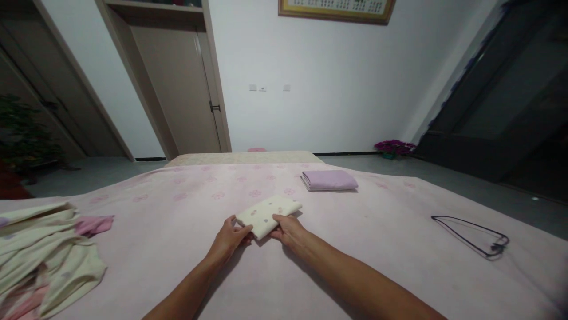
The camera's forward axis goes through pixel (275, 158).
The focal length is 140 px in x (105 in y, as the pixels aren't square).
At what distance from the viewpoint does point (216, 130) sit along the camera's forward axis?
2.035m

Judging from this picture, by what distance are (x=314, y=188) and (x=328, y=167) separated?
32.2 cm

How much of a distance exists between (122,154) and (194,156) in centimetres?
180.3

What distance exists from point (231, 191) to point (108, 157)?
244.5cm

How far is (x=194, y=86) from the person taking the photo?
1655 millimetres

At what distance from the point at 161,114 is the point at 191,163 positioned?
1568 millimetres

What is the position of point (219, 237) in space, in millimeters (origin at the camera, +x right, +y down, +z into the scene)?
(-132, 250, 329)

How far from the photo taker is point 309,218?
1.494 ft

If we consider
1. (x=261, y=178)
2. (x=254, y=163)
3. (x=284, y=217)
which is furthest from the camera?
(x=254, y=163)

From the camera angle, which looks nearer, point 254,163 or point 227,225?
point 227,225

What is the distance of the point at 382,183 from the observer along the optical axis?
69.1cm

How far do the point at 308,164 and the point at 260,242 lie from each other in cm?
62.5

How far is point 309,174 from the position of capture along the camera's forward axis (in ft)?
2.095

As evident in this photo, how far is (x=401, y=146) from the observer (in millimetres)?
2177

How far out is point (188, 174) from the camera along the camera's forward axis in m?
0.745

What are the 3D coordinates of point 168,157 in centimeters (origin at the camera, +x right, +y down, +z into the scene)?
(-156.4, -1.8, 204.3)

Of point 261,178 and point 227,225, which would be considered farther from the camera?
point 261,178

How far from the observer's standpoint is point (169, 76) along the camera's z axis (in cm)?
156.3

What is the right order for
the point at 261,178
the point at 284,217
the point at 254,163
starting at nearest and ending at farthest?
the point at 284,217, the point at 261,178, the point at 254,163

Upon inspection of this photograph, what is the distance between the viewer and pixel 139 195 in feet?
1.897

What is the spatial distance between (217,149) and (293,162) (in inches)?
65.50

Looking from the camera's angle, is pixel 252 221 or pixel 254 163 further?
pixel 254 163

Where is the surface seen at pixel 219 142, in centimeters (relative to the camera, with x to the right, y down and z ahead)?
(-85.9, -31.0, 214.3)
